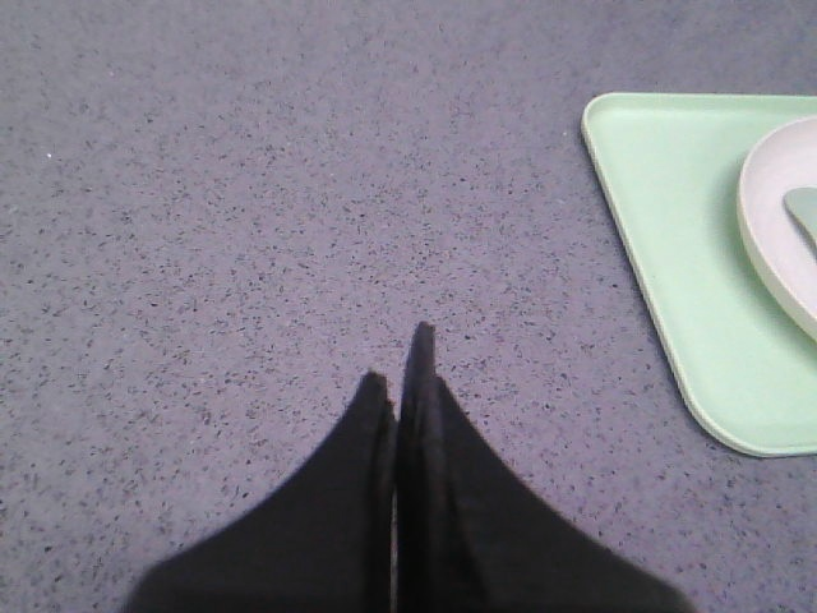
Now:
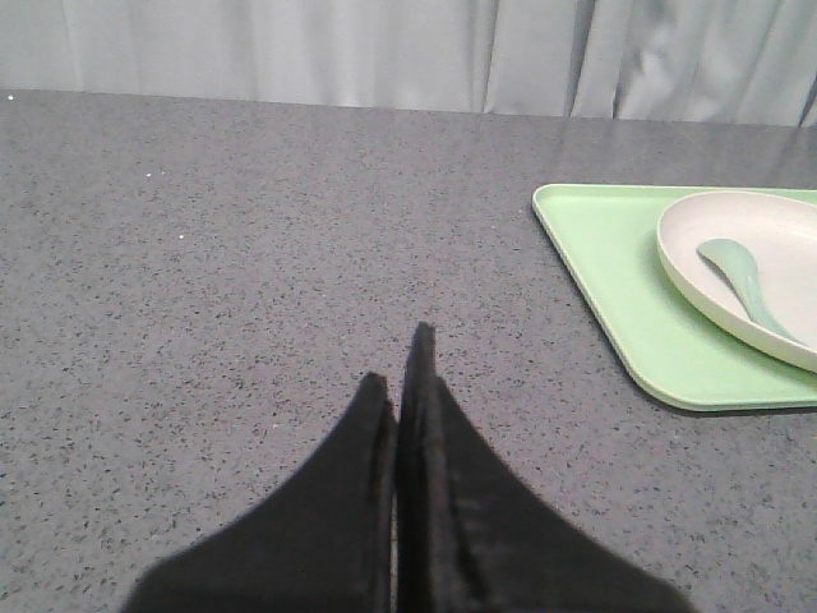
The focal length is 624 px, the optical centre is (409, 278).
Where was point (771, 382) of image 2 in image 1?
out of view
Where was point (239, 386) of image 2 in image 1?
[205, 420]
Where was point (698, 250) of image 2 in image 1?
[785, 201]
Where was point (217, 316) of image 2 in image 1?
[180, 310]
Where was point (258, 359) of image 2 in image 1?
[229, 378]
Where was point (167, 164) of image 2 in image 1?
[118, 59]
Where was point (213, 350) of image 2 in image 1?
[175, 364]
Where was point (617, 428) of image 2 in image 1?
[662, 476]
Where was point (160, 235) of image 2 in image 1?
[109, 179]
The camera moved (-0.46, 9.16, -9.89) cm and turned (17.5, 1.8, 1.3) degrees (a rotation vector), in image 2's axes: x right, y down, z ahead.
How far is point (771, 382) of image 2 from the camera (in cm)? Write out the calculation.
Same point in image 1: out of view, so can't triangulate
Depth by eye ~ 39.6 cm
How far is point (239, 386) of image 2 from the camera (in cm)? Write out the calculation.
Same point in image 1: (205, 420)
Lens distortion: small
With the camera's turn undone = (205, 420) rotated by (-17.5, -1.8, -1.3) degrees = (160, 652)
Shift in y = 652 - 386 = 266 px
Pixels from centre = 652 - 278 = 374 px
Depth = (focal length * move down - pixels from centre * move ahead) / shift = (624 * 9.16 - 374 * (-9.89)) / 266 = (5715.84 - (-3698.86)) / 266 = 9414.7 / 266 = 35.4 cm
